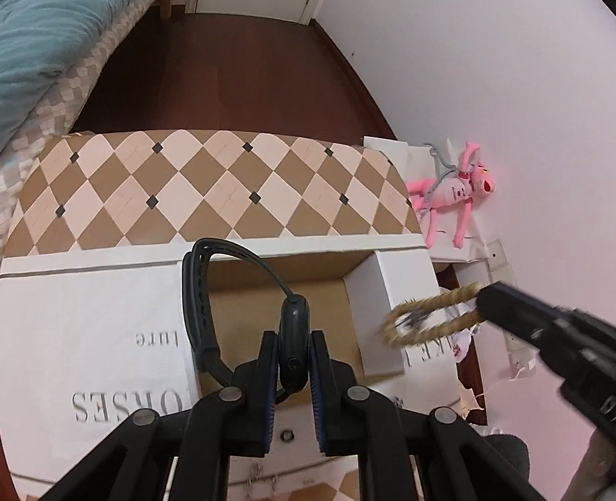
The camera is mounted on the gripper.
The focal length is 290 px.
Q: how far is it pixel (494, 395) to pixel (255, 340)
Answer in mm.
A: 926
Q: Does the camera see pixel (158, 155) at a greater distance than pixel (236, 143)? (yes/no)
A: no
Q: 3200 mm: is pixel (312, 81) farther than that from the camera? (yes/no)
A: no
